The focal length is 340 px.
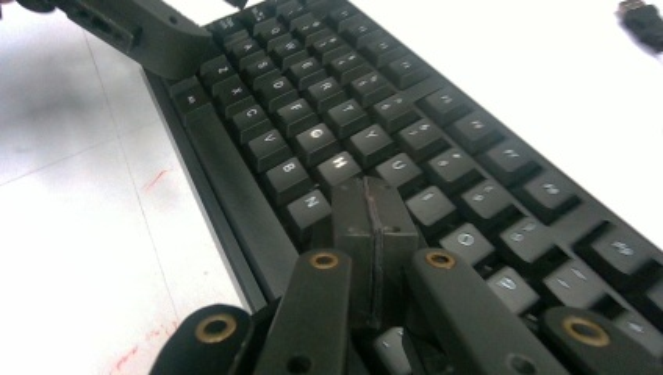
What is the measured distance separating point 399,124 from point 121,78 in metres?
0.173

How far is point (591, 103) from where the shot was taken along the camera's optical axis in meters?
0.175

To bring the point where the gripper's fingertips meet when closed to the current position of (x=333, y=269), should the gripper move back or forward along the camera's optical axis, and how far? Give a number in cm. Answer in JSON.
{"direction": "back", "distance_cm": 4.4}

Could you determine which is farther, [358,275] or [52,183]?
[52,183]

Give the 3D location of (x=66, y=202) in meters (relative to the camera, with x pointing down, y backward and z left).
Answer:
(0.007, -0.160, 0.125)

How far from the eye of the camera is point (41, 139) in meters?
0.182

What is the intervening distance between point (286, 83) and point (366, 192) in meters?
0.095

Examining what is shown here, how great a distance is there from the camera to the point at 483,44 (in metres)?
0.204

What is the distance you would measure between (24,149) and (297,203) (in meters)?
0.161

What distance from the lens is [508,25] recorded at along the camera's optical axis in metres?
0.213

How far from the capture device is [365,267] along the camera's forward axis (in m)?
0.078

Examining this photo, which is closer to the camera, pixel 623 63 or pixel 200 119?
pixel 200 119

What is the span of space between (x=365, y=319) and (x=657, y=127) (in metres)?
0.185

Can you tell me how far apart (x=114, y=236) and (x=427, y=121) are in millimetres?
146

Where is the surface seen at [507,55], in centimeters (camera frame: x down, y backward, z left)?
(-7.8, -19.8, -10.4)

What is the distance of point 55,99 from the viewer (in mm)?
200

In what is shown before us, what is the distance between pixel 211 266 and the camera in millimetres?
139

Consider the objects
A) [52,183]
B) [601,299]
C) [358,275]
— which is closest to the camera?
[358,275]

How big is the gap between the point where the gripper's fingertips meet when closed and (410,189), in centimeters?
3.0

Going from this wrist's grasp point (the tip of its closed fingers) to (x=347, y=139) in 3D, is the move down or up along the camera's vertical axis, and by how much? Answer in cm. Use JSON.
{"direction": "up", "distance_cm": 2.9}

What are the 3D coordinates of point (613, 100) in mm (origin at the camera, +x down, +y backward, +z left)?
(-46, -175, -148)

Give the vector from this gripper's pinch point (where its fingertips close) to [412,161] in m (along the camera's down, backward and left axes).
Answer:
(-0.019, -0.023, -0.024)

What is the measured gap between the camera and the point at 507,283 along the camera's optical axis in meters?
0.107

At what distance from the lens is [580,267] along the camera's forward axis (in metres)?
0.108

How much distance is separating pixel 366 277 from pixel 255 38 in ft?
0.544

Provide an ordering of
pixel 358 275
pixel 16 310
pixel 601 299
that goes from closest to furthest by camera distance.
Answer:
1. pixel 358 275
2. pixel 601 299
3. pixel 16 310

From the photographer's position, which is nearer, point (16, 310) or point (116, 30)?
point (116, 30)
